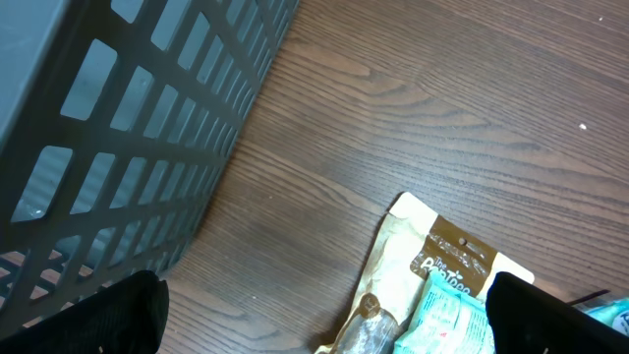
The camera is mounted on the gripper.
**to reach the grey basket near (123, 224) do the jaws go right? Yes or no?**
No

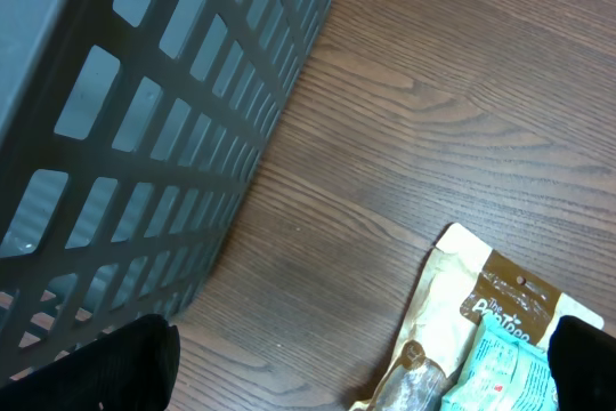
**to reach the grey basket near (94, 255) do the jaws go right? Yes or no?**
No

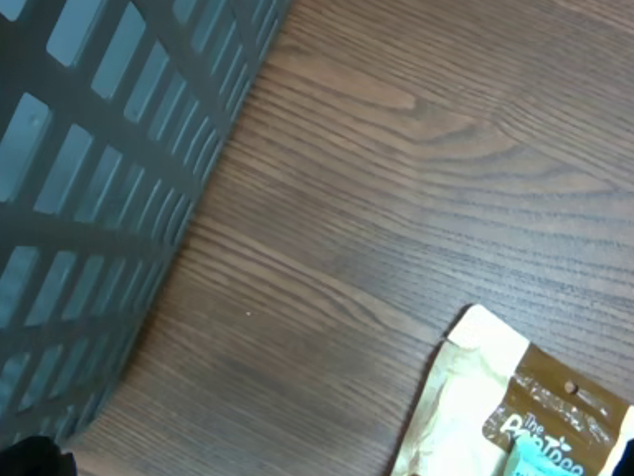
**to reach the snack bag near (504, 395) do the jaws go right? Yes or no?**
Yes

